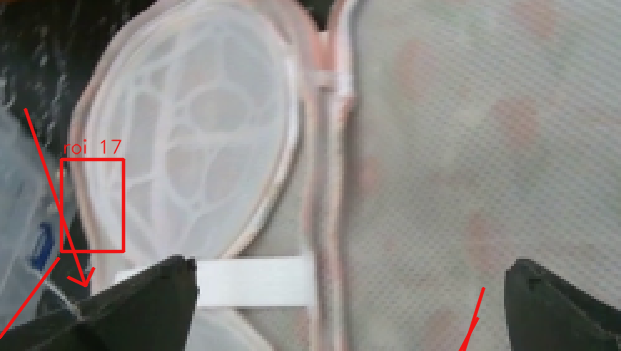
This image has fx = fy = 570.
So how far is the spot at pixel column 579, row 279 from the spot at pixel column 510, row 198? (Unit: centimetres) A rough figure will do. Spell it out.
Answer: four centimetres
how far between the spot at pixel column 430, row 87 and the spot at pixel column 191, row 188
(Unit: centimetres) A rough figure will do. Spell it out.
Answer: fourteen centimetres
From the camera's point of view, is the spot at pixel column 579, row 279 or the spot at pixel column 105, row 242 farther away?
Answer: the spot at pixel column 105, row 242
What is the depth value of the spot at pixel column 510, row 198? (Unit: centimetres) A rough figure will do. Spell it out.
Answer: twenty-three centimetres
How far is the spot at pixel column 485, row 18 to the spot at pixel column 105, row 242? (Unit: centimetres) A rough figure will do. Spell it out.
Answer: twenty-four centimetres
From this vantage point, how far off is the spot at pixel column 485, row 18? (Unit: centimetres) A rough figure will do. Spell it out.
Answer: twenty-four centimetres
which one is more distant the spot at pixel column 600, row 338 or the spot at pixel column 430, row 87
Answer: the spot at pixel column 430, row 87
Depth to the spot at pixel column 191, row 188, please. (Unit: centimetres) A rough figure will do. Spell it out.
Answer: thirty-two centimetres
